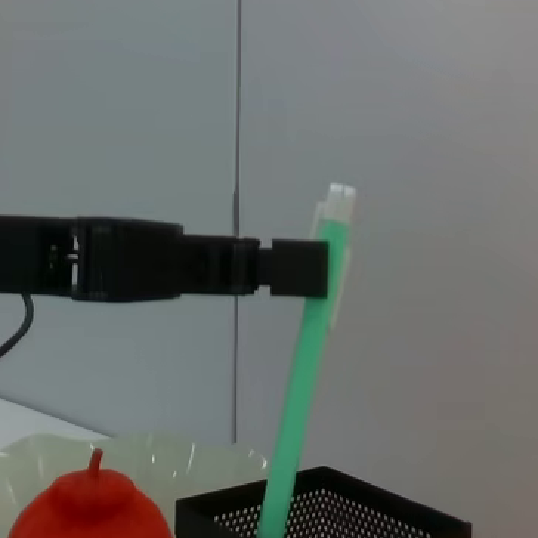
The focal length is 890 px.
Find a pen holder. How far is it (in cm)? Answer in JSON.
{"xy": [346, 526], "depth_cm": 33.8}
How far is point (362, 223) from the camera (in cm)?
56.5
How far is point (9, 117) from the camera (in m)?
0.86
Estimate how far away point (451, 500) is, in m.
0.53
